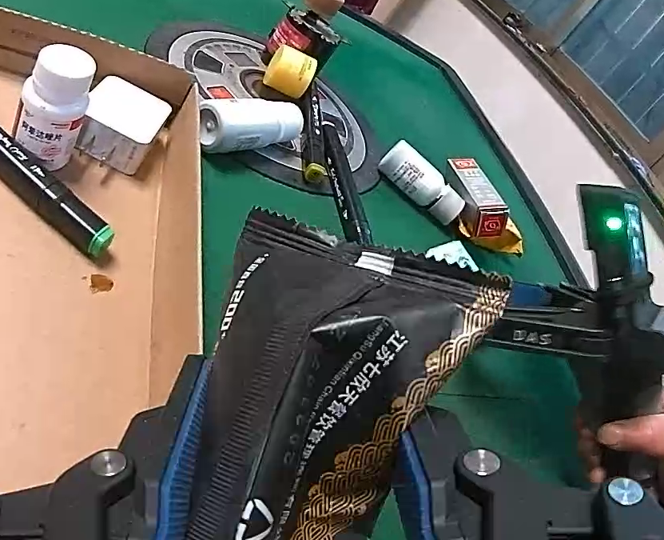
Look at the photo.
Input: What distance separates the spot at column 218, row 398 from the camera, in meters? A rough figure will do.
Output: 0.10 m
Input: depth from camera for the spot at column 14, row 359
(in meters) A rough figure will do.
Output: 0.15 m
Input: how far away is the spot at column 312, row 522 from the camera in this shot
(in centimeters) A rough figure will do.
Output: 9 cm
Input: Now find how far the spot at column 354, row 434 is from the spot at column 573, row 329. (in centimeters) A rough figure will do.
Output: 21 cm
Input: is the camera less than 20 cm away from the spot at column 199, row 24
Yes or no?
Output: no
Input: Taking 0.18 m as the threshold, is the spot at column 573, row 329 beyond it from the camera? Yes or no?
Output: yes
